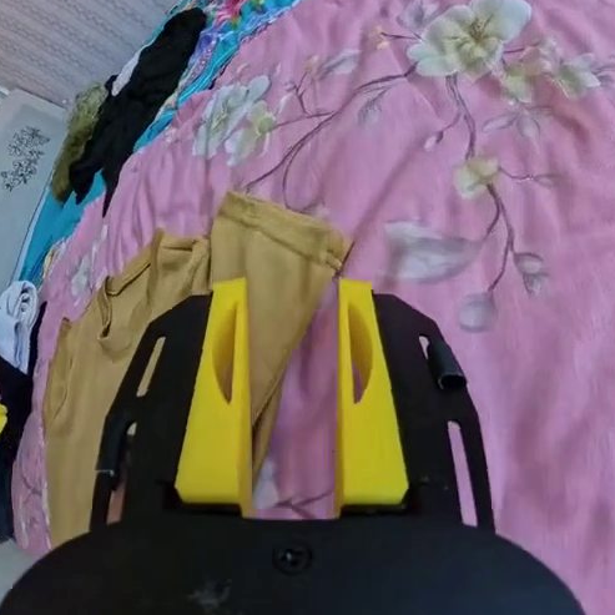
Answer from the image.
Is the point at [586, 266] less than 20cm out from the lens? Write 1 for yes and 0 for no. 1
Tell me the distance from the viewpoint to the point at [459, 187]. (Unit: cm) From the viewpoint of this photo, the point at [459, 187] is 18.3cm away.
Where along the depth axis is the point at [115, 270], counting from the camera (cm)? The estimated depth of the point at [115, 270] from the camera is 47.4cm.
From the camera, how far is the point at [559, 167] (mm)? Relative to the camera, the point at [559, 167] sits at a depth of 151mm.
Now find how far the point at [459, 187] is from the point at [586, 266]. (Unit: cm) The 3D distance between the point at [586, 266] and the point at [459, 187] comes to 8.3cm.
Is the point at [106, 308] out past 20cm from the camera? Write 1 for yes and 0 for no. 1
